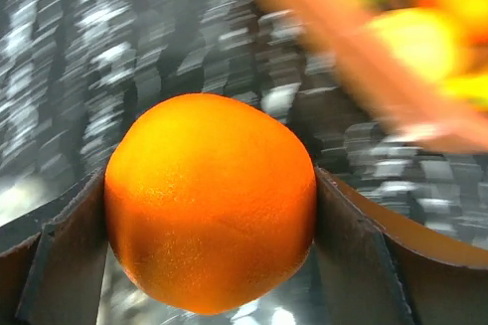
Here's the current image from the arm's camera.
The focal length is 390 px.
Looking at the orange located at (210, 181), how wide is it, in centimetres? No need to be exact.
About 7 centimeters

